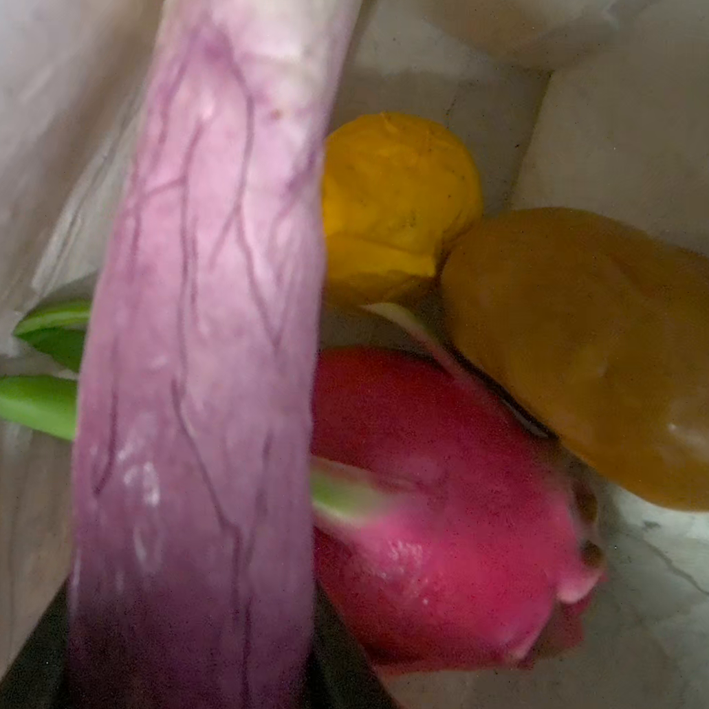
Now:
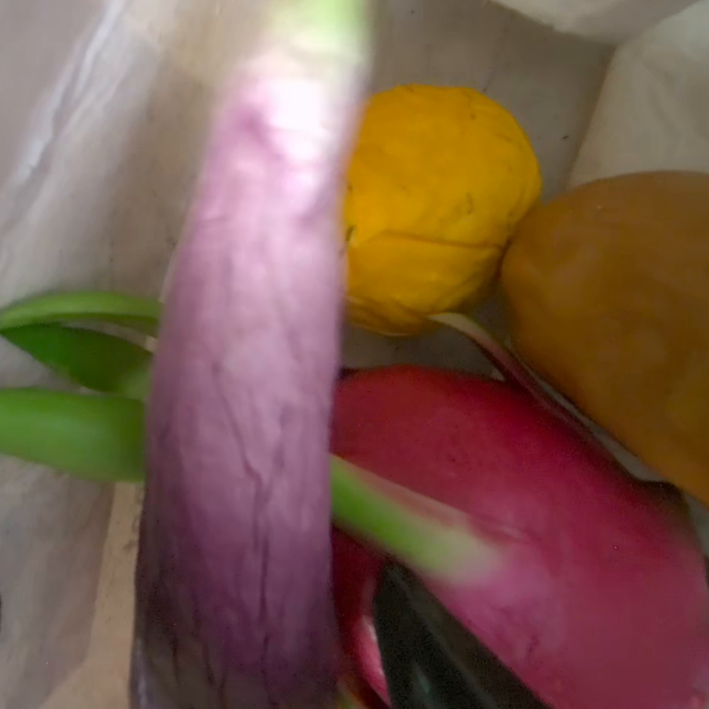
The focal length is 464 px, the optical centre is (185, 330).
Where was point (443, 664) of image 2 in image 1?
on the gripper
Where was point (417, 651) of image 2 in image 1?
on the gripper
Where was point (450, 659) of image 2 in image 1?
on the gripper
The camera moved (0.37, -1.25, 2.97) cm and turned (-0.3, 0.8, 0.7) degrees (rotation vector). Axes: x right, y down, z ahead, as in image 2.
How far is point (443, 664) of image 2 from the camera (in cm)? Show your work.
Same point in image 1: it moves with the camera, so can't triangulate
Depth by eye ~ 7.2 cm
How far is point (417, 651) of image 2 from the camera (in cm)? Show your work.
Same point in image 1: it moves with the camera, so can't triangulate
Depth by eye ~ 7.9 cm
